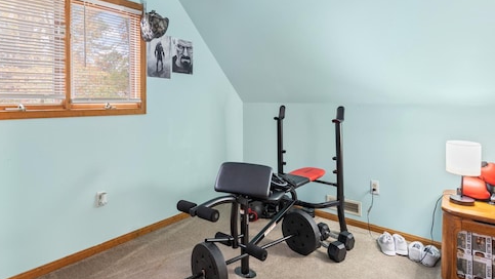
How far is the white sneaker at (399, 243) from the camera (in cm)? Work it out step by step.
Opposite edges: (399, 234), (402, 256)
True span across the line of sight ≈ 18.9 cm
Span in pixels = √((402 − 399)² + (256 − 234)²) = 22 px
Focal length ≈ 300 px
Distance = focal length × true span / span in pixels = 300 × 18.9 / 22 = 257.7 cm
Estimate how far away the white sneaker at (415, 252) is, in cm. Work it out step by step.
Opposite edges: (416, 241), (416, 262)
True span across the line of sight ≈ 17.2 cm
Span in pixels = 262 − 241 = 21 px
Distance = focal length × true span / span in pixels = 300 × 17.2 / 21 = 245.7 cm
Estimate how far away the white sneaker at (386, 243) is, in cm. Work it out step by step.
Opposite edges: (386, 231), (386, 255)
True span across the line of sight ≈ 20.2 cm
Span in pixels = 255 − 231 = 24 px
Distance = focal length × true span / span in pixels = 300 × 20.2 / 24 = 252.5 cm
